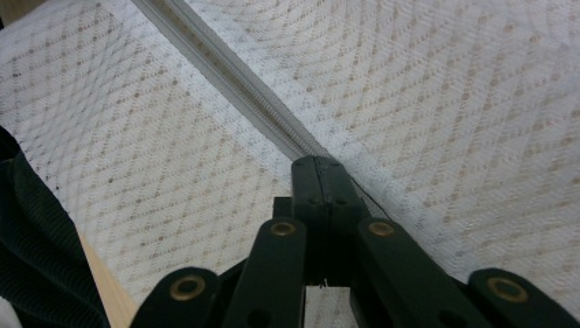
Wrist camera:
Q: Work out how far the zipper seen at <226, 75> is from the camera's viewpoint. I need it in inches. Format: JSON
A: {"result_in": 4.5}
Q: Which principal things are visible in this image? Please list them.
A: Black gripper, white mesh fabric, grey zipper, dark green fabric
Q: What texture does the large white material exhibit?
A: A mesh texture with small holes
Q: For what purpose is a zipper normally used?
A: A zipper is normally used to join and separate two edges of fabric or similar material.
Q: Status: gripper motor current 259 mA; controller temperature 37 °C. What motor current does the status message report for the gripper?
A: The reported gripper motor current is 259 mA.
